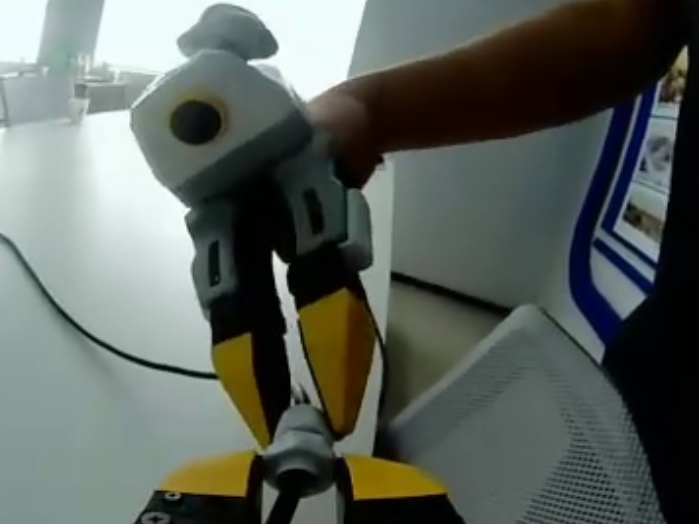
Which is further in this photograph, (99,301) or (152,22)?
(152,22)

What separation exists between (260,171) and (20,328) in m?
0.305

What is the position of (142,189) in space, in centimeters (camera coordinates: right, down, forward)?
(-39.6, -14.3, 72.2)

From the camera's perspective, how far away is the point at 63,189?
0.616 metres

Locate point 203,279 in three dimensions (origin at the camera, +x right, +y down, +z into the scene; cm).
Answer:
(-6.6, 0.8, 18.1)

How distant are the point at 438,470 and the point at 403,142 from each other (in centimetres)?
25.1

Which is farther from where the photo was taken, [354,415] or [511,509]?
[511,509]

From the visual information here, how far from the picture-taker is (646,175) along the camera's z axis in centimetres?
149.5

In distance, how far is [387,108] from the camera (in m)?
0.274

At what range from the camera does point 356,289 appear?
15.5 cm

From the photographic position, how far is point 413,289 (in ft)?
8.659

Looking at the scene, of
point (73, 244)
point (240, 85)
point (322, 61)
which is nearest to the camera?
point (240, 85)

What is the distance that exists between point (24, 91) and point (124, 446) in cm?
148.3

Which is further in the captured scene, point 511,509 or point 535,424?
point 535,424

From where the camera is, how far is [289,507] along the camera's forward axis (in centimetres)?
10.6

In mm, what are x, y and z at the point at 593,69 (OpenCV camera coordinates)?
(188, -142, 248)

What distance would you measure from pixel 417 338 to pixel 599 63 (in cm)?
193.4

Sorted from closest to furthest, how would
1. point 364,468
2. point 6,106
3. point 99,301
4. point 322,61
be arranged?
point 364,468 < point 99,301 < point 6,106 < point 322,61

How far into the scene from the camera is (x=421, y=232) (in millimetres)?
2472

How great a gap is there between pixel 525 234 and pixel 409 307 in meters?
0.824

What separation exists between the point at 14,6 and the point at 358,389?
13.920 feet

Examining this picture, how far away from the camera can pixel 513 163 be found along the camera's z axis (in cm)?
220.4

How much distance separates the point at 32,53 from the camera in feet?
7.844
